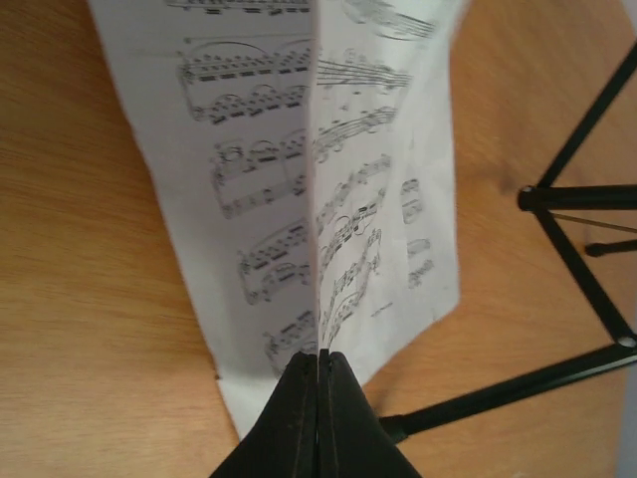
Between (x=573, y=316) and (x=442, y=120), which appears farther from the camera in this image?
(x=573, y=316)

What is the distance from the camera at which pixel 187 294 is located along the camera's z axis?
0.598ft

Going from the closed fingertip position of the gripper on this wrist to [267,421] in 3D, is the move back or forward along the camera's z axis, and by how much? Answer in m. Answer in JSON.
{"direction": "back", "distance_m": 0.035}

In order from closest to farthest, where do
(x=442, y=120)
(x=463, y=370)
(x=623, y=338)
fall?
(x=623, y=338)
(x=442, y=120)
(x=463, y=370)

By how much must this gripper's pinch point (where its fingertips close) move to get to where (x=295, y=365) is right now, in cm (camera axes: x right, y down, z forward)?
(-0.5, -0.6, -1.3)

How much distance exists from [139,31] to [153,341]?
13.3 cm

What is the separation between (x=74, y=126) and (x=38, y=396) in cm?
10.5

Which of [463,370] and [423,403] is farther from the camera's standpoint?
[463,370]

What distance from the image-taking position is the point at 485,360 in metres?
0.353

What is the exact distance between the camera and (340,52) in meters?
0.212

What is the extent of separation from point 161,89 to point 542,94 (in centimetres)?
38.7

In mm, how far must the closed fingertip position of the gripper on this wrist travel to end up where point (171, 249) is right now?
108

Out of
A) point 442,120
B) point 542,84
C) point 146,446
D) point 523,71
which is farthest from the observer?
point 542,84

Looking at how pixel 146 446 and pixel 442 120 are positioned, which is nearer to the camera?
pixel 146 446

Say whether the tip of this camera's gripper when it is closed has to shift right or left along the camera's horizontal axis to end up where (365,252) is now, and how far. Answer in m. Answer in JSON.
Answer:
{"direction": "right", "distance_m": 0.031}

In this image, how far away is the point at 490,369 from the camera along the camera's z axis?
14.17 inches

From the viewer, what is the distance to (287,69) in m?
0.191

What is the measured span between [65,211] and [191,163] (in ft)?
0.177

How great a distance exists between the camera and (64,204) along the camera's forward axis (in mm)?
151

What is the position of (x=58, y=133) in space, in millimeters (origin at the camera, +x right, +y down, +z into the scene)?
(-99, -39, 148)

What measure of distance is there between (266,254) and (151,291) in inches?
2.19

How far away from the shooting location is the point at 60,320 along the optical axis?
152 millimetres

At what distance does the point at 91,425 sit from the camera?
0.526ft

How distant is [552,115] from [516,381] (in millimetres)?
316

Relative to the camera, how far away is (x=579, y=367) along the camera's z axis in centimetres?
21.5

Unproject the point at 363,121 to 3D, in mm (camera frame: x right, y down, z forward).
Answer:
(29, -68, 232)

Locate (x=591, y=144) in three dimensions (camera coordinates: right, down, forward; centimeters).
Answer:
(34.9, -11.5, 48.7)
